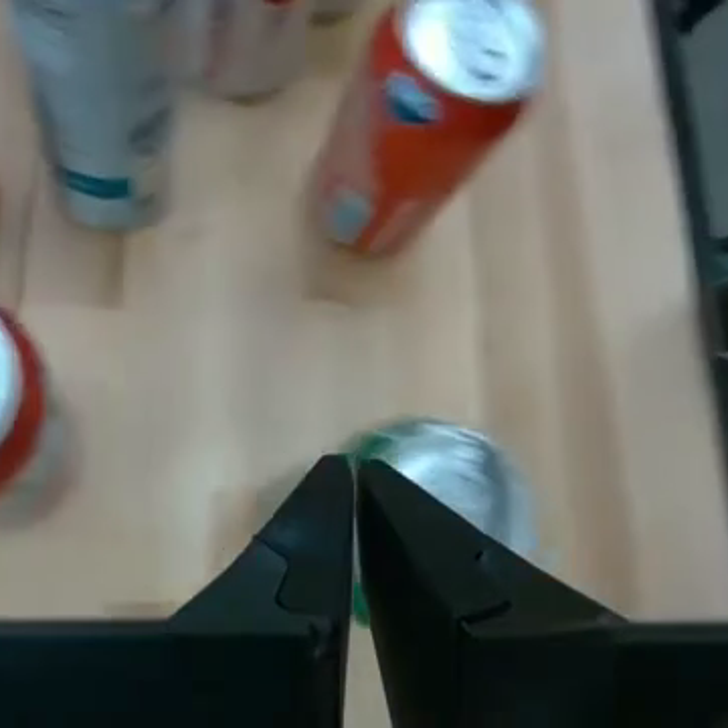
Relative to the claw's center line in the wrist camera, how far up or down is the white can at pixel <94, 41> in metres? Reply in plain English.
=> Around 0.081 m up, I think.
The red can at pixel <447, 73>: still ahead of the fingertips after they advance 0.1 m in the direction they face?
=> Yes.
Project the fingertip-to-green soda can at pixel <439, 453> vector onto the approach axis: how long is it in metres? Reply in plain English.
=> Close to 0.067 m.
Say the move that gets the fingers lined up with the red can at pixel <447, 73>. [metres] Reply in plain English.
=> 0.041 m right and 0.074 m up should do it.
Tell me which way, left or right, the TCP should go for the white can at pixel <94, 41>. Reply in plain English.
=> The answer is left.
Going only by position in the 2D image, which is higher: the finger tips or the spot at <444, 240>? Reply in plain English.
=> In the 2D image, the spot at <444, 240> appears higher than the finger tips.
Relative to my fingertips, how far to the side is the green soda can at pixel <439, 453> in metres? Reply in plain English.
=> It's 0.030 m right.
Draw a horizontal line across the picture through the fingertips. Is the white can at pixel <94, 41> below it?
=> No.
